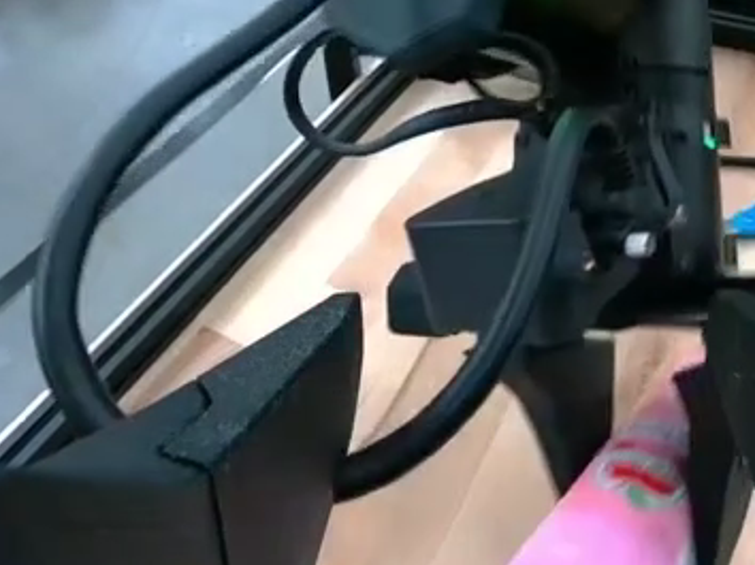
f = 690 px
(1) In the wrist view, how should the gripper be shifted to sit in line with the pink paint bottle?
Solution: 1 in right, 3 in down.
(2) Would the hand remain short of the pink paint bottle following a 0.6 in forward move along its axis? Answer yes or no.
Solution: Yes.
